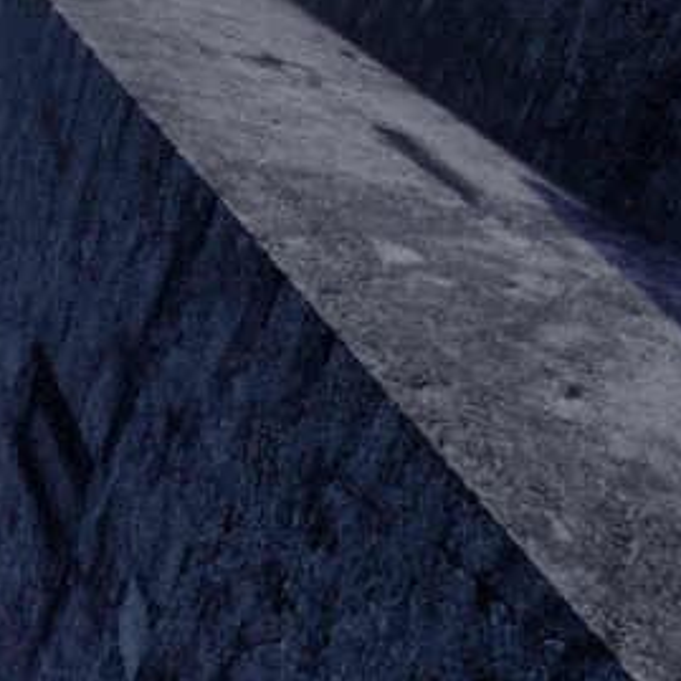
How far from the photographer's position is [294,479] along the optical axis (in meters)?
2.18

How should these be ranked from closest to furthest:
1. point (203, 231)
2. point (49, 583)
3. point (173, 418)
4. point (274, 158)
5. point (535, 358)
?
point (535, 358), point (203, 231), point (173, 418), point (274, 158), point (49, 583)

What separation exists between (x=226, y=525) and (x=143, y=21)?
8.83 ft

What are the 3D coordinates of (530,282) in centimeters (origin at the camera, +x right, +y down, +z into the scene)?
(67, -22, 286)

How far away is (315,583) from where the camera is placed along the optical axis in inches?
83.5

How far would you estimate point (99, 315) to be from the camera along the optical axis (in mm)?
3187

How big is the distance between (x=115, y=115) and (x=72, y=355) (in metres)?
1.03

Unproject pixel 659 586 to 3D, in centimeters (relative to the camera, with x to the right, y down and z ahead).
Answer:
(64, 48, 166)

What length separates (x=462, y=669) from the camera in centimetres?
173

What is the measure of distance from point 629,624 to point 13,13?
3984mm

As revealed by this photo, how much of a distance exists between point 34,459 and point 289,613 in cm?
205

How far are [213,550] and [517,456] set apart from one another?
42.8 inches

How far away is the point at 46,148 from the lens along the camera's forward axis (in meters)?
3.65

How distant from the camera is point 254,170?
109 inches

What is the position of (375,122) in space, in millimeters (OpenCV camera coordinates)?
(174, -1096, 3963)

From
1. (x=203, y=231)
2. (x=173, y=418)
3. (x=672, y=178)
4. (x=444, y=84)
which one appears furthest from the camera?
(x=444, y=84)

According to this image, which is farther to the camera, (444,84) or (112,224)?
(444,84)

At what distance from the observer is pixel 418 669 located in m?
1.83

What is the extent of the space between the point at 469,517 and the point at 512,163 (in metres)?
3.02

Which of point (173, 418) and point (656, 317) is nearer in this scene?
point (173, 418)

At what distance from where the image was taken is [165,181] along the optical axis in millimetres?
2738

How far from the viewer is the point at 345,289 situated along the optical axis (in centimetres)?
225

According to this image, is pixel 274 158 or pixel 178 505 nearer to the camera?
pixel 178 505
